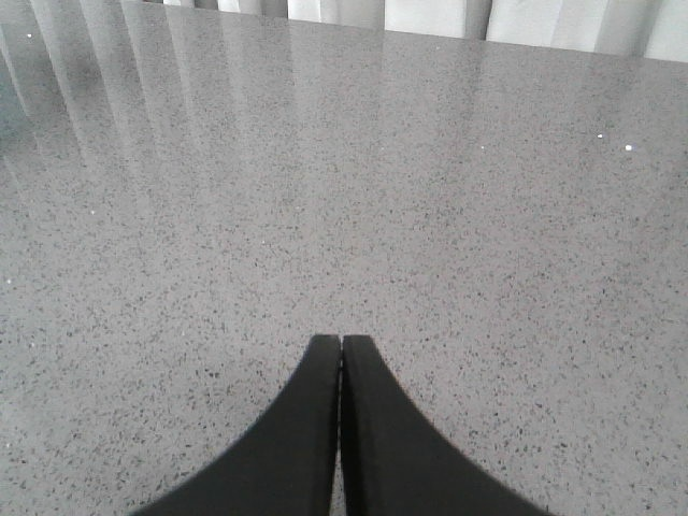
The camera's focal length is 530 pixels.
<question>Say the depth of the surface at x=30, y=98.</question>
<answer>57.4 centimeters.</answer>
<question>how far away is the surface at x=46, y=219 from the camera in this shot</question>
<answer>42.3 centimeters.</answer>
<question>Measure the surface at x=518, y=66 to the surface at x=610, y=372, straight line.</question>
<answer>42.4 centimeters.</answer>
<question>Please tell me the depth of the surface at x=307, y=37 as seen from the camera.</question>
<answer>69.5 centimeters.</answer>
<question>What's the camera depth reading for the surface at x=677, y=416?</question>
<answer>29.7 centimeters.</answer>
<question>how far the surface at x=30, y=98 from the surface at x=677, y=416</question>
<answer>64.1 centimeters.</answer>
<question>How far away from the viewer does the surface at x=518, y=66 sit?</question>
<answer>62.6 centimeters.</answer>
